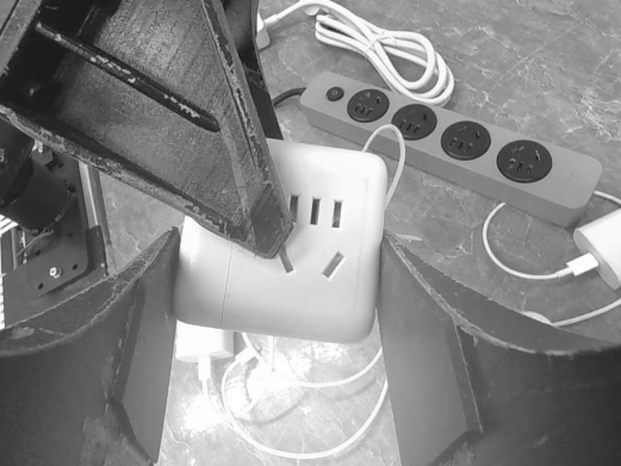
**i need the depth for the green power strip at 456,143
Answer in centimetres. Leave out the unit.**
36.2

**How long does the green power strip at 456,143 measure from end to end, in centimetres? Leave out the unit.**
24.4

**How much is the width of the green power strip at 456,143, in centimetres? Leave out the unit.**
5.1

